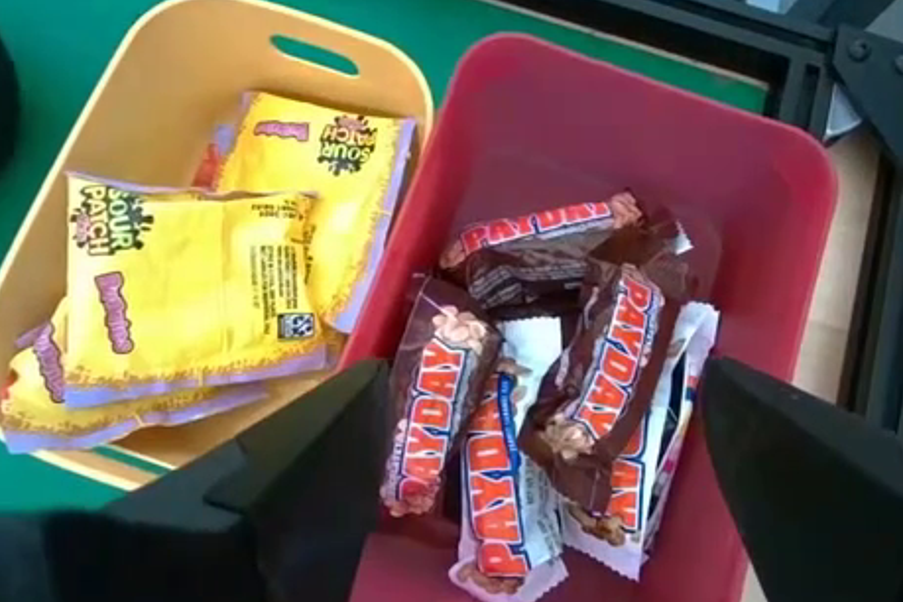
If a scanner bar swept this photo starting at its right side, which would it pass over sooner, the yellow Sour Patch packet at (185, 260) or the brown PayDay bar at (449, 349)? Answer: The brown PayDay bar
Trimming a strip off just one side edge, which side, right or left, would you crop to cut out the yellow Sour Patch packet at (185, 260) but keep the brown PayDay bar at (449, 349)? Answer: Left
